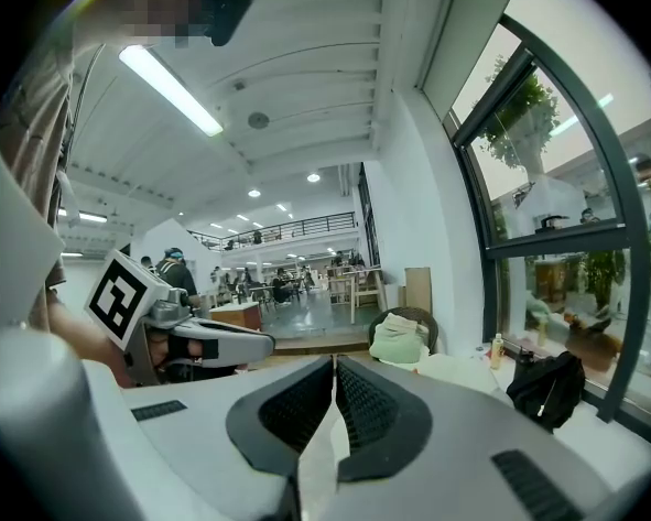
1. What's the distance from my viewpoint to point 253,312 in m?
2.20 m
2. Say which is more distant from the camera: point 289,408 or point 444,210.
point 444,210
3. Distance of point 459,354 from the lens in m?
0.84 m
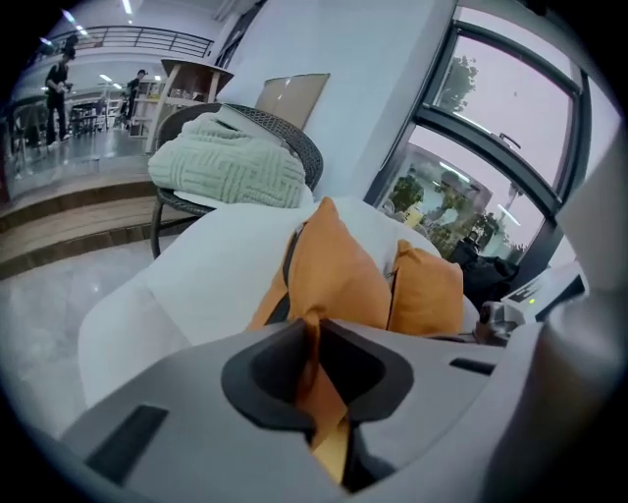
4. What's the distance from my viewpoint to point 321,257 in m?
0.12 m
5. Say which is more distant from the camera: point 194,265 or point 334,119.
point 334,119
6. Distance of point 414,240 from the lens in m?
0.34 m
